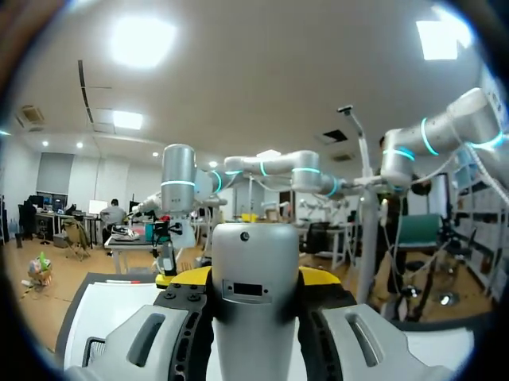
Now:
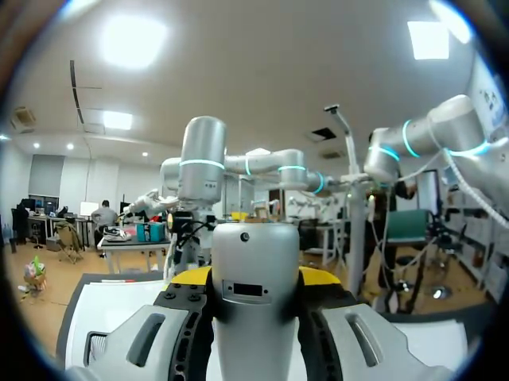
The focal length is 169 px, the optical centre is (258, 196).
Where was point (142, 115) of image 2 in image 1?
[152, 115]
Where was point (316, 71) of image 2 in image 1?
[327, 72]
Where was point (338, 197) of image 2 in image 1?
[349, 200]
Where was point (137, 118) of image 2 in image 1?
[147, 118]
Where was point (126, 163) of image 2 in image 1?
[136, 162]
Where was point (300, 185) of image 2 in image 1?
[312, 187]
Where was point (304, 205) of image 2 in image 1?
[314, 208]
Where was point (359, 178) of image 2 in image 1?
[373, 182]
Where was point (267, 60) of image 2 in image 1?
[278, 61]
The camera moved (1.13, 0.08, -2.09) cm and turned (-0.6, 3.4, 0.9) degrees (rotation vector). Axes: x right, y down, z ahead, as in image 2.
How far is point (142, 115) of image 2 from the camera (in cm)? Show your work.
Same point in image 1: (152, 115)
Lens distortion: too large to triangulate
Depth by eye ≈ 217.7 cm
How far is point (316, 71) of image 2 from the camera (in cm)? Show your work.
Same point in image 1: (327, 72)
Lens distortion: too large to triangulate
Depth by eye ≈ 146.2 cm
